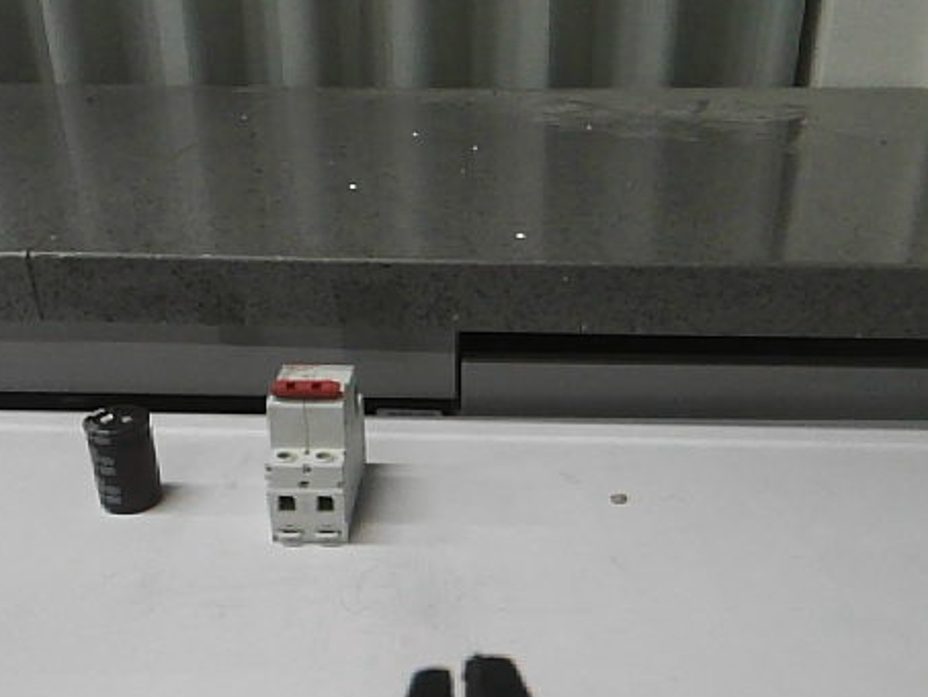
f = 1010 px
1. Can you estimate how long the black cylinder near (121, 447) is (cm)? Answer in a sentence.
Measured along its longest side, the black cylinder near (121, 447) is about 5.2 cm.
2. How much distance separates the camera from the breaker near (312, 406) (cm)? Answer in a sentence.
In camera coordinates, the breaker near (312, 406) has a depth of 45.2 cm.
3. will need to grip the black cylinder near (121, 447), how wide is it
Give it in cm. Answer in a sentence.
The black cylinder near (121, 447) measures 2.9 cm across.
